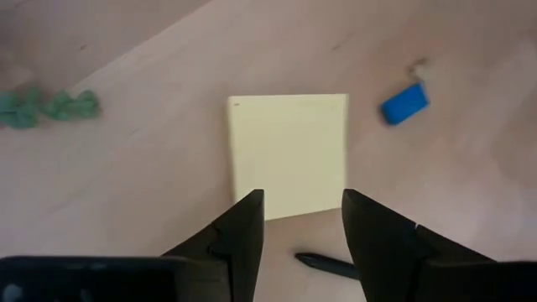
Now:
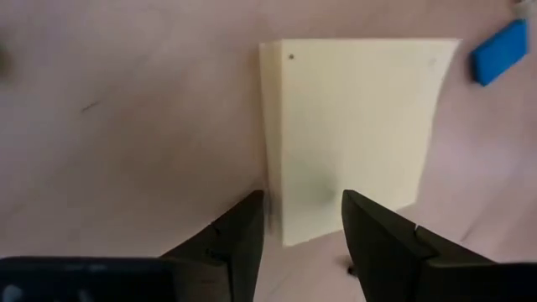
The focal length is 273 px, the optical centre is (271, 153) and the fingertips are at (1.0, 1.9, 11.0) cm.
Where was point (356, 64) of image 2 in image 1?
[280, 108]
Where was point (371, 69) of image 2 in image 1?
[291, 111]
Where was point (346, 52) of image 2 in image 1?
[272, 102]
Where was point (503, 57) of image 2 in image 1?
[406, 106]
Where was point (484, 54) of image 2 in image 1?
[391, 104]
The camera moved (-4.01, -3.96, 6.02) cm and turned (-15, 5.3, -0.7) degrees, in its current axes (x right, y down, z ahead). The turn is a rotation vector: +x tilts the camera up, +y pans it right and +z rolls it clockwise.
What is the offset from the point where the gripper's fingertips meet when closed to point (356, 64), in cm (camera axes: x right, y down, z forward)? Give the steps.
Same point in image 1: (280, 108)
Lens distortion: small
Corrected for the turn = (280, 108) rotated by (15, -5.3, 0.7) degrees = (255, 29)
Parallax in x = 255 − 356 = -101 px
Pixels from centre = 255 − 271 = -16 px
Depth = (focal length × move right − pixels from centre × move ahead) ÷ parallax = (273 × (-4.01) − (-16) × 6.02) ÷ (-101) = (-1094.73 − (-96.32)) ÷ (-101) = -998.41 ÷ (-101) = 9.9 cm
Right of the camera = (x − centre x) × depth ÷ focal length = (356 − 271) × 9.9 ÷ 273 = 3.1 cm
Down from the camera = (y − centre y) × depth ÷ focal length = (64 − 153) × 9.9 ÷ 273 = -3.2 cm
Offset = (right, down, depth) − fingertips = (3.1, -3.2, 9.9) − (1.0, 1.9, 11.0) = (2.1, -5.1, -1.1) cm
Between the fingers? no
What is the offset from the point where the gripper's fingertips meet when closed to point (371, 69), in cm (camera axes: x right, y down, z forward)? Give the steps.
Same point in image 1: (291, 111)
Lens distortion: small
Corrected for the turn = (291, 111) rotated by (15, -5.3, 0.7) degrees = (267, 33)
Parallax in x = 267 − 371 = -104 px
Pixels from centre = 267 − 271 = -4 px
Depth = (focal length × move right − pixels from centre × move ahead) ÷ parallax = (273 × (-4.01) − (-4) × 6.02) ÷ (-104) = (-1094.73 − (-24.08)) ÷ (-104) = -1070.65 ÷ (-104) = 10.3 cm
Right of the camera = (x − centre x) × depth ÷ focal length = (371 − 271) × 10.3 ÷ 273 = 3.8 cm
Down from the camera = (y − centre y) × depth ÷ focal length = (69 − 153) × 10.3 ÷ 273 = -3.2 cm
Offset = (right, down, depth) − fingertips = (3.8, -3.2, 10.3) − (1.0, 1.9, 11.0) = (2.8, -5.1, -0.7) cm
Between the fingers? no
